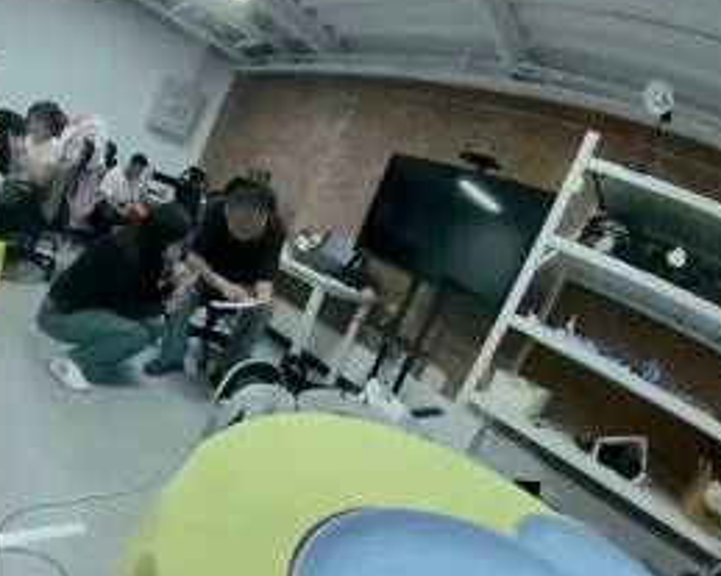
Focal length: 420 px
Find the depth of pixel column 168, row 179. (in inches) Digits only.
185.7
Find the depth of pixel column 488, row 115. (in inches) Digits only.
117.0
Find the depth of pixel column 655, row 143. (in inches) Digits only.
88.3
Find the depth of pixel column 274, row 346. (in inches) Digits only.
136.1
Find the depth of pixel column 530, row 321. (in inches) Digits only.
75.8
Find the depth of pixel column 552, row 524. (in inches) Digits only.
17.6
